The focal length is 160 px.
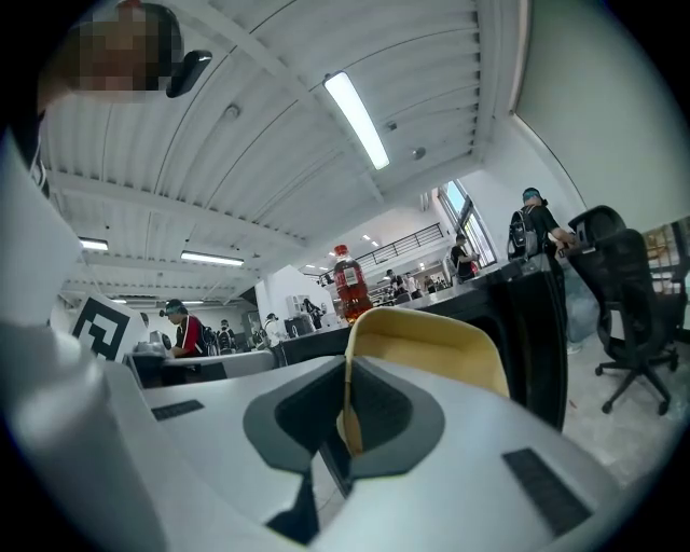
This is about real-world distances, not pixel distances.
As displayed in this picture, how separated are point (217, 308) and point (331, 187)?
5.054m

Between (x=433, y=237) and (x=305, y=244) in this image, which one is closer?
(x=305, y=244)

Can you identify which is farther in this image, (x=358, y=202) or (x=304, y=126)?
(x=358, y=202)

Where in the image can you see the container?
(431,345)

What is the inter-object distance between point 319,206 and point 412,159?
1621 millimetres

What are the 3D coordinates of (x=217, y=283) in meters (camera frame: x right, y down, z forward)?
(-3.591, 0.223, 3.786)

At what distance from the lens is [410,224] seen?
4574 mm

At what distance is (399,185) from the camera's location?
2.512m

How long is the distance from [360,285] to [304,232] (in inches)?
122.68

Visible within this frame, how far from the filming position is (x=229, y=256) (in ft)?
9.673

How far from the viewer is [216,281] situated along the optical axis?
3.790 meters

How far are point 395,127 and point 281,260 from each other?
11.105 ft

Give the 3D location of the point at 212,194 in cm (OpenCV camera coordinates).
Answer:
(-167.5, -100.1, 156.2)

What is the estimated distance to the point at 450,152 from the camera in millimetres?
1936

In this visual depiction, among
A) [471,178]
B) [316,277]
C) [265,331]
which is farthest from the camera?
[316,277]

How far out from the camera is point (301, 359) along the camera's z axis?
0.914 ft

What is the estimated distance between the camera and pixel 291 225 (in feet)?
9.241

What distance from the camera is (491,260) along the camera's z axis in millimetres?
2971
